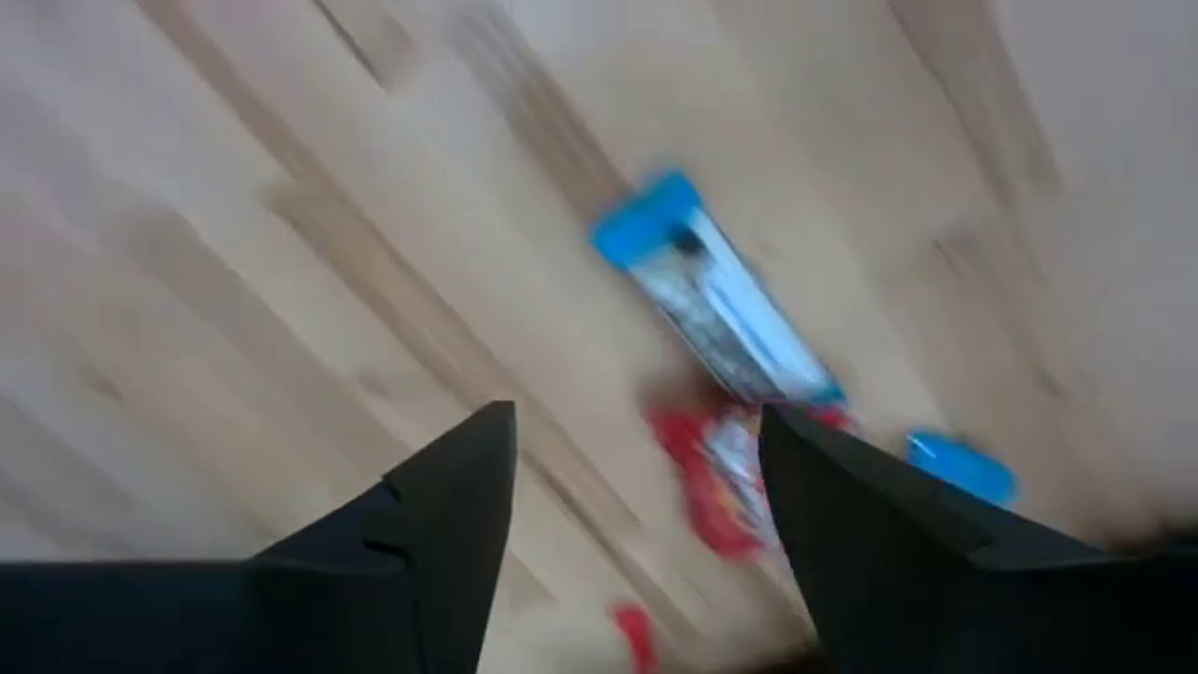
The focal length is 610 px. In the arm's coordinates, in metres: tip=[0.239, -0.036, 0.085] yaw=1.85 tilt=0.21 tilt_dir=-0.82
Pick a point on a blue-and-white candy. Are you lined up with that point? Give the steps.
Blue-and-white candy: at (721, 309)
Where the gripper would land: (681, 276)
Offset right in the picture ≈ 0.013 m
Offset up in the picture ≈ -0.010 m
Picture right, in the arm's axes = (cos(yaw), sin(yaw)) = (cos(1.85), sin(1.85)) = (-0.276, 0.961)
Picture up, in the arm's axes = (-sin(yaw), cos(yaw)) = (-0.961, -0.276)
Move = offset right · picture right + offset up · picture up = 0.013 · (-0.276, 0.961) + (-0.010) · (-0.961, -0.276) = (0.006, 0.015) m
New position = tip + move = (0.239, -0.036) + (0.006, 0.015) = (0.245, -0.021) m
Distance to move = √(0.006² + 0.015²) = 0.016 m
Lined up (within 0.02 m)? 0.016 < 0.02, so yes
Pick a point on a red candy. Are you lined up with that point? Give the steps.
Red candy: at (721, 476)
Where the gripper would land: (681, 276)
Offset right in the picture ≈ 0.018 m
Offset up in the picture ≈ -0.070 m
Picture right, in the arm's axes = (cos(yaw), sin(yaw)) = (cos(1.85), sin(1.85)) = (-0.276, 0.961)
Picture up, in the arm's axes = (-sin(yaw), cos(yaw)) = (-0.961, -0.276)
Move = offset right · picture right + offset up · picture up = 0.018 · (-0.276, 0.961) + (-0.070) · (-0.961, -0.276) = (0.062, 0.037) m
New position = tip + move = (0.239, -0.036) + (0.062, 0.037) = (0.301, 0.001) m
Distance to move = √(0.062² + 0.037²) = 0.072 m
Lined up (within 0.02 m)? 0.072 ≥ 0.02, so no
